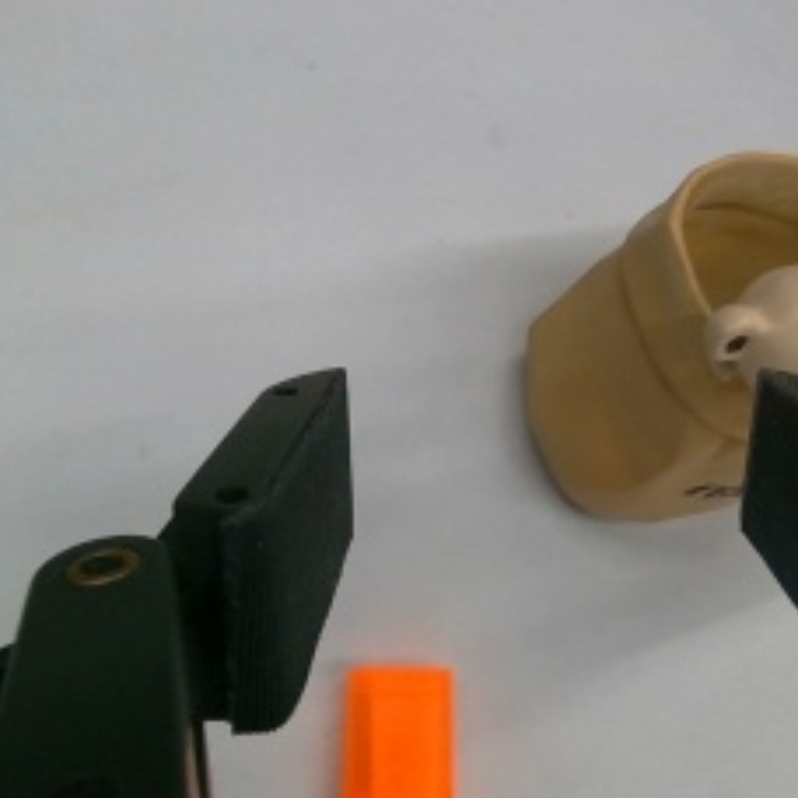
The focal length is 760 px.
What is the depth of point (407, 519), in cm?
19.6
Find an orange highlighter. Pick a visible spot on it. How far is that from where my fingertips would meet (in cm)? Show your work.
Where the fingertips would meet: at (568, 434), depth ≈ 11.2 cm
Orange highlighter: at (400, 694), depth ≈ 16.8 cm
Ahead = object depth - fingertip depth = 16.8 - 11.2 = 5.6 cm
Right of the fingertips ≈ -3.2 cm
Down from the fingertips ≈ 5.9 cm
Straight-line distance = sqrt(ahead^2 + right^2 + down^2) = sqrt(5.6^2 + (-3.2)^2 + 5.9^2) = 8.7 cm
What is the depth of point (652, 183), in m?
0.27
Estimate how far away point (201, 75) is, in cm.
22.8
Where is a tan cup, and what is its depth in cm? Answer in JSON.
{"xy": [638, 414], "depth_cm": 17.5}
